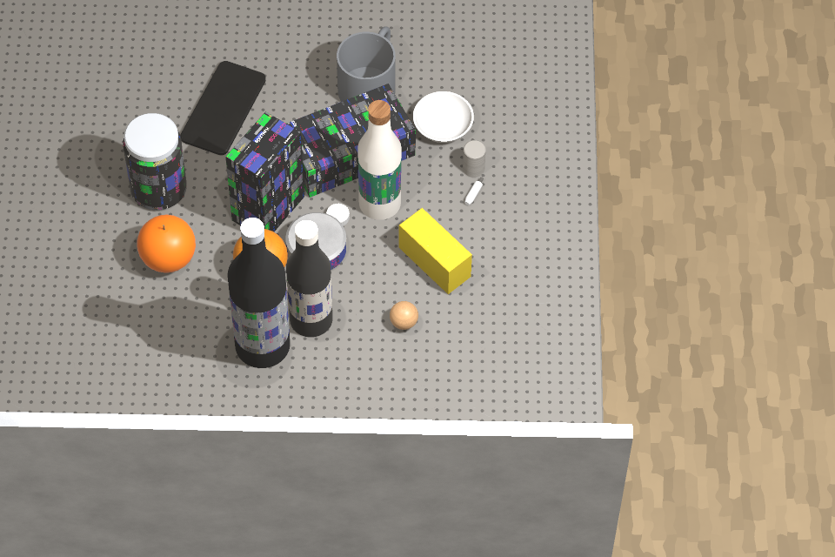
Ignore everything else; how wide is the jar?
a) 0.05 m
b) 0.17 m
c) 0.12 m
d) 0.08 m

d

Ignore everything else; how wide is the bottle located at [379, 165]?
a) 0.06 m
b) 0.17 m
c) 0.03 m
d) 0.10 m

a

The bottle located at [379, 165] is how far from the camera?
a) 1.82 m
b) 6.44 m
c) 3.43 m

c

